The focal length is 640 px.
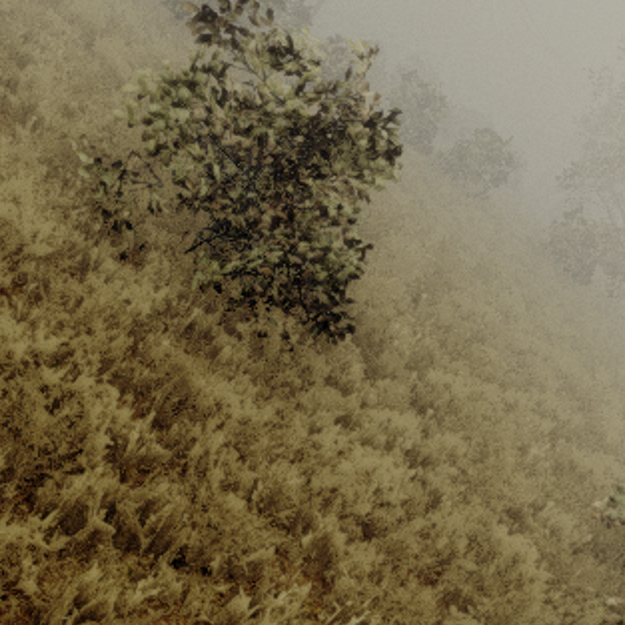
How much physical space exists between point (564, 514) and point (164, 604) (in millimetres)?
4536

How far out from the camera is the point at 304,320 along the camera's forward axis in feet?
21.1

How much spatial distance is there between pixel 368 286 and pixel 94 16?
7246 mm

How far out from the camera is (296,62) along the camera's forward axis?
5446 millimetres

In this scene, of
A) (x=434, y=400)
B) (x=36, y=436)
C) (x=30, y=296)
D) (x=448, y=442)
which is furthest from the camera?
(x=434, y=400)

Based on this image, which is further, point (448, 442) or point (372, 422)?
point (448, 442)

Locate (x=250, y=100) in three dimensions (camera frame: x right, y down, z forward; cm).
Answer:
(-48, -184, 577)

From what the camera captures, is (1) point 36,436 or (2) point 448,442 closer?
(1) point 36,436

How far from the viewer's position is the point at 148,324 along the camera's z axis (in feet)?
20.3

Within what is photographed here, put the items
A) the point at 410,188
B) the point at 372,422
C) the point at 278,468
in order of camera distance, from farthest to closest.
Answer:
the point at 410,188
the point at 372,422
the point at 278,468

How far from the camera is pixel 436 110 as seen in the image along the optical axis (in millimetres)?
25553

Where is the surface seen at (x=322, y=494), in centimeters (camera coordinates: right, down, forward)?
(12, 142, 506)

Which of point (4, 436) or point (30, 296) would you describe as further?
point (30, 296)

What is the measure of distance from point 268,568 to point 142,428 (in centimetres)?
130

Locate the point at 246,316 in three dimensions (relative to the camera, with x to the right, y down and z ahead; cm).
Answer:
(-59, 4, 651)

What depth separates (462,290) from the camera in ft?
40.6

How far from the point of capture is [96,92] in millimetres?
9220

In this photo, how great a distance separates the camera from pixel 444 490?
6.24 meters

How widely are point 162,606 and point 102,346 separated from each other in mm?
1746

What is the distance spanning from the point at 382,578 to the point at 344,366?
2.69 meters

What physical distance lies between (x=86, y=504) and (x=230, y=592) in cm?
109

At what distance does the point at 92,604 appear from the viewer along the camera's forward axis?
3.43 metres
